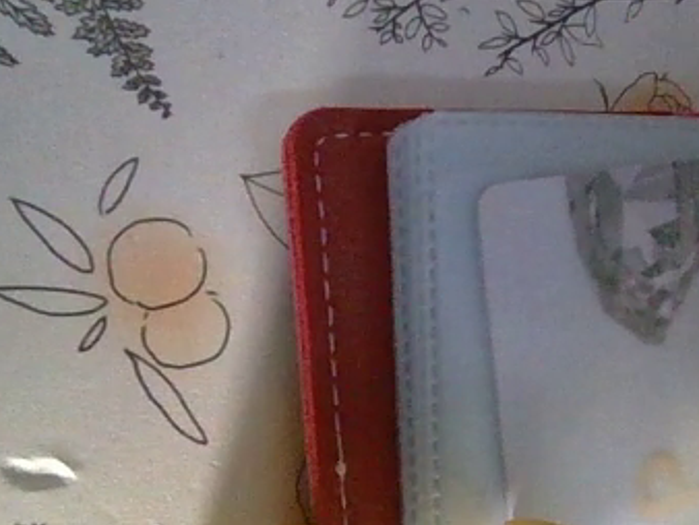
**What distance separates the card holder at 338,393 from the camera? Use a full sentence.**
Looking through the camera, the card holder at 338,393 is about 9.0 cm away.

**What distance separates point 619,472 from the camera? Use a full sentence.**
Looking through the camera, point 619,472 is about 9.7 cm away.

**What distance separates point 418,213 from the camera? Use a full sentence.**
Looking through the camera, point 418,213 is about 8.8 cm away.

**What distance separates point 617,242 from the camera? Use a full sentence.**
Looking through the camera, point 617,242 is about 9.7 cm away.

**What distance separates point 170,377 from the camera? Use a full sentence.**
Looking through the camera, point 170,377 is about 9.0 cm away.

**What distance separates point 288,445 from the camera? Use a full sentence.**
Looking through the camera, point 288,445 is about 9.5 cm away.

**Please tell me the depth of point 656,519 as seen from the camera. Use a full sentence.**
The distance between the camera and point 656,519 comes out to 9.9 cm.

**How far apart, point to point, are the card holder at 338,393 and point 656,519? Use a full sentence.**
The Euclidean distance from the card holder at 338,393 to point 656,519 measures 4.5 cm.

